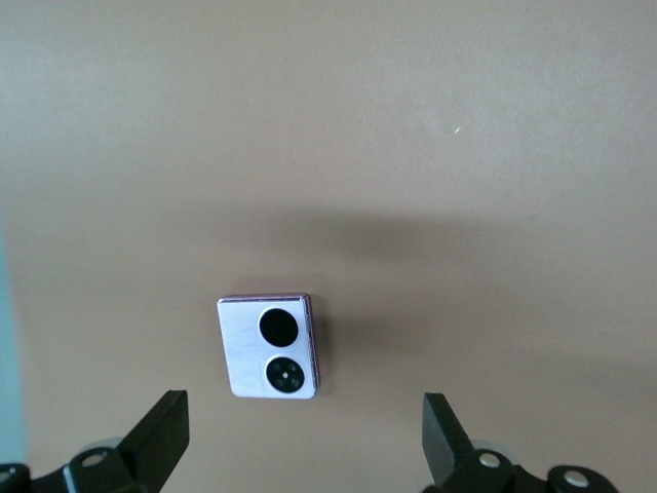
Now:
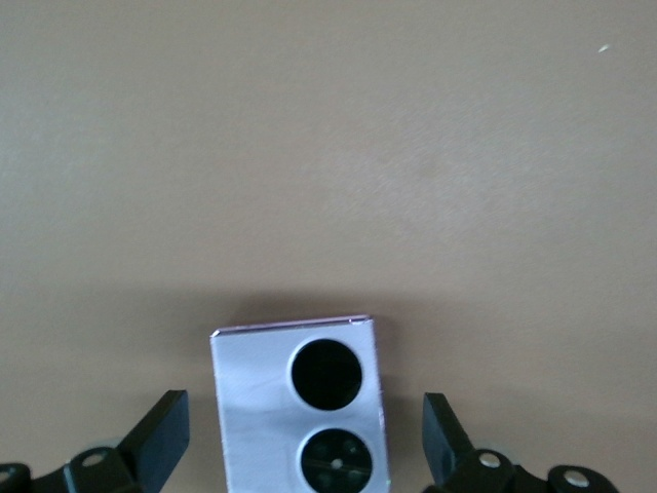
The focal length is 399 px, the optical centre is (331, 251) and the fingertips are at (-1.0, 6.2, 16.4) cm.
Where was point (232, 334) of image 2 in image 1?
[228, 302]
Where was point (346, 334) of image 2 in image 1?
[288, 306]
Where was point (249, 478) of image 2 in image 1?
[240, 378]
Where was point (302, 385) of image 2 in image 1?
[265, 332]
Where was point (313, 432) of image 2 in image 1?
[272, 358]
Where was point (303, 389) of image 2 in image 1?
[267, 334]
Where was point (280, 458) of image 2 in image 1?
[256, 369]
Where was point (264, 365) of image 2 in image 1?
[245, 320]
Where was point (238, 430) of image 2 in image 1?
[233, 354]
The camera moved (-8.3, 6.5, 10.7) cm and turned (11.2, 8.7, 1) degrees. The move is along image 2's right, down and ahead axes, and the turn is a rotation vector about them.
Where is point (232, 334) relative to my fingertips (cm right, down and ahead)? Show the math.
Same point in image 1: (228, 302)
Lens distortion: small
With the camera's turn undone = (228, 302) rotated by (-11.2, -8.7, -1) degrees = (155, 392)
Parallax in x = 155 - 232 = -77 px
Pixels from centre = 155 - 331 = -176 px
Depth = (focal length × move right - pixels from centre × move ahead) / parallax = (399 × (-8.3) - (-176) × 10.7) / (-77) = (-3311.7 - (-1883.2)) / (-77) = -1428.5 / (-77) = 18.6 cm
Right of the camera = (x - centre x) × depth / focal length = (232 - 331) × 18.6 / 399 = -4.6 cm
Down from the camera = (y - centre y) × depth / focal length = (334 - 251) × 18.6 / 399 = 3.9 cm
Offset = (right, down, depth) - fingertips = (-4.6, 3.9, 18.6) - (-1.0, 6.2, 16.4) = (-3.6, -2.3, 2.2) cm
Between the fingers? no
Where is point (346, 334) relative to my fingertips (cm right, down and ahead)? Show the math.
Same point in image 1: (288, 306)
Lens distortion: small
With the camera's turn undone = (288, 306) rotated by (-11.2, -8.7, -1) degrees = (223, 393)
Parallax in x = 223 - 346 = -123 px
Pixels from centre = 223 - 331 = -108 px
Depth = (focal length × move right - pixels from centre × move ahead) / parallax = (399 × (-8.3) - (-108) × 10.7) / (-123) = (-3311.7 - (-1155.6)) / (-123) = -2156.1 / (-123) = 17.5 cm
Right of the camera = (x - centre x) × depth / focal length = (346 - 331) × 17.5 / 399 = 0.7 cm
Down from the camera = (y - centre y) × depth / focal length = (334 - 251) × 17.5 / 399 = 3.6 cm
Offset = (right, down, depth) - fingertips = (0.7, 3.6, 17.5) - (-1.0, 6.2, 16.4) = (1.7, -2.6, 1.1) cm
Between the fingers? no
